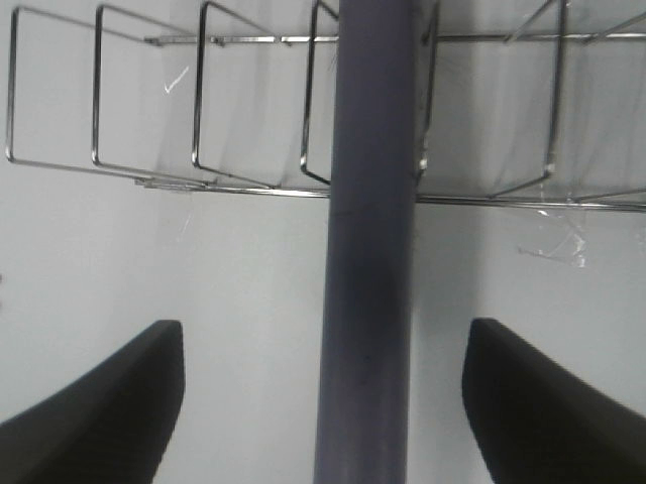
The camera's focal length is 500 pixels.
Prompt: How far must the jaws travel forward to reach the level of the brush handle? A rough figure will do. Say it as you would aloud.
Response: five centimetres

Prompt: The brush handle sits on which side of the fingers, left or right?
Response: right

